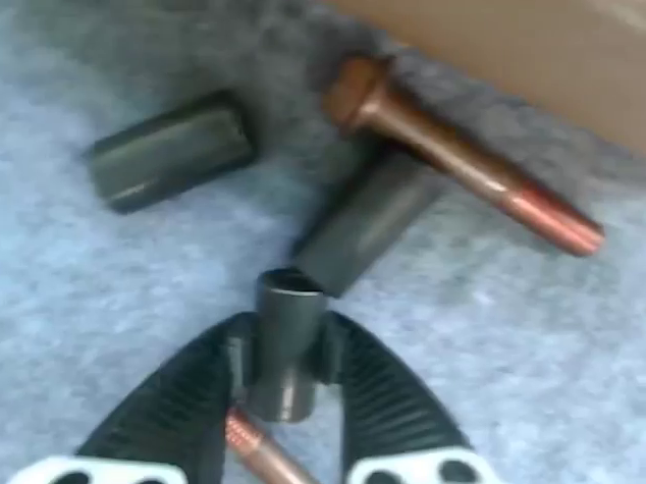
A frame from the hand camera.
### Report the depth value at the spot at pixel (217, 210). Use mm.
About 124 millimeters.

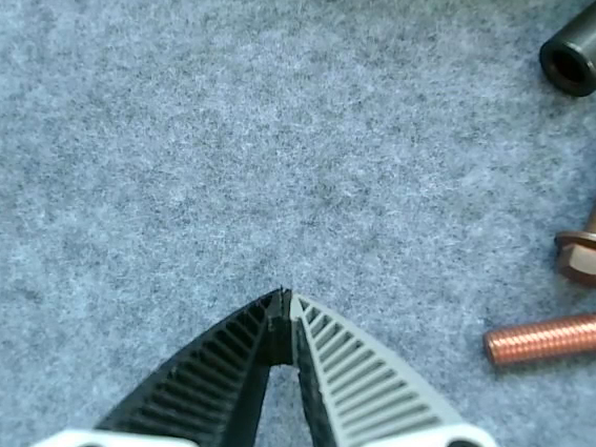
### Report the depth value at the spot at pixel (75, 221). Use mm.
About 135 millimeters.

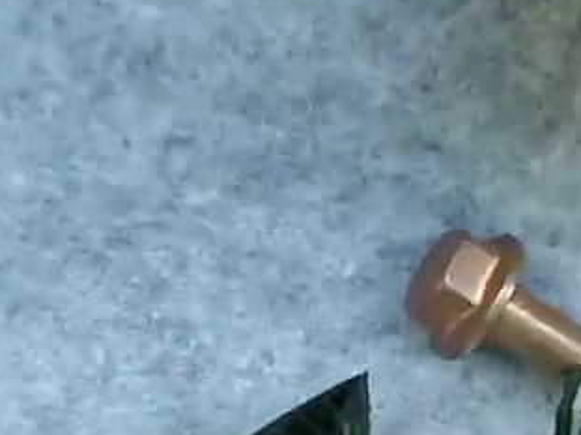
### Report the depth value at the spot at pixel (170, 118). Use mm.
About 124 millimeters.

